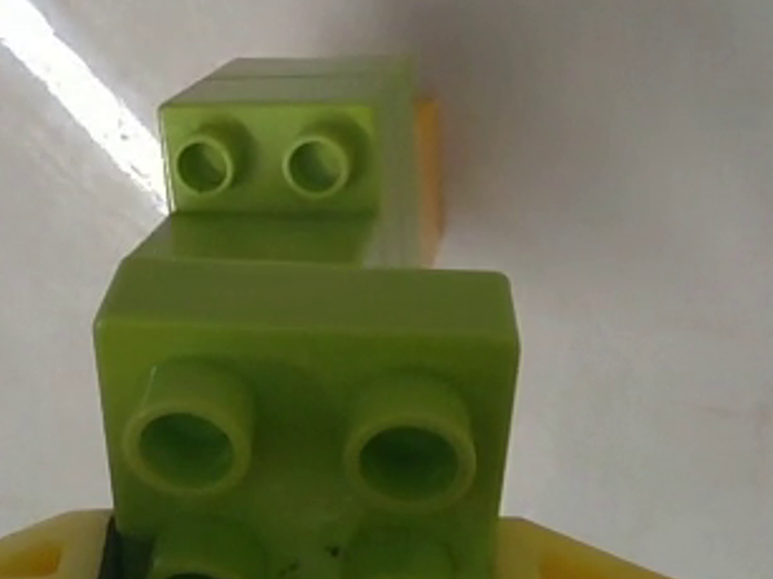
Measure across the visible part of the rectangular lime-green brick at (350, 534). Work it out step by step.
Physical size ≈ 3.0 cm
Edge pixels: (124, 534), (492, 534)
Size in pixels = 492 − 124 = 368 px
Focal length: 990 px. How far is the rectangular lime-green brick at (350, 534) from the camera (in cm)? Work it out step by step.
Depth = focal length × physical size ÷ size in pixels = 990 × 3.0 ÷ 368 = 8.1 cm
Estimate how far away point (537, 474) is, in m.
0.229
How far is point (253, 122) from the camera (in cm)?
13.4
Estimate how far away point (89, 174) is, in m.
0.233
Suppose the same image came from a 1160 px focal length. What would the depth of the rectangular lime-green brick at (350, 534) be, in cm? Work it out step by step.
Depth = focal length × physical size ÷ size in pixels = 1160 × 3.0 ÷ 368 = 9.5 cm
